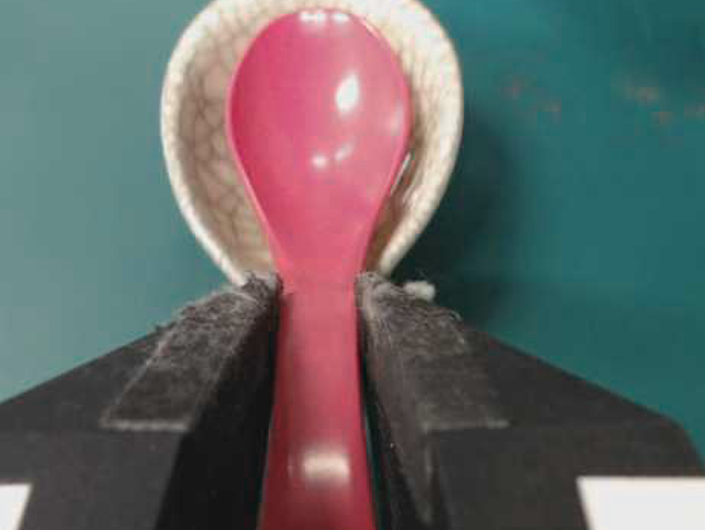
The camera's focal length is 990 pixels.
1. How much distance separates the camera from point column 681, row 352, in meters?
I'd say 0.20 m.
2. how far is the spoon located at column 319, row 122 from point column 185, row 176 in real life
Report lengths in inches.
My estimate is 1 in.
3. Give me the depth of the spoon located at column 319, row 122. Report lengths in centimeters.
20 cm, roughly.
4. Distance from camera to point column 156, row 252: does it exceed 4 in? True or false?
True
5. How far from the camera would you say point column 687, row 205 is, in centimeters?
Close to 23 cm.
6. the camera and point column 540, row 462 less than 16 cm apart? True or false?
True
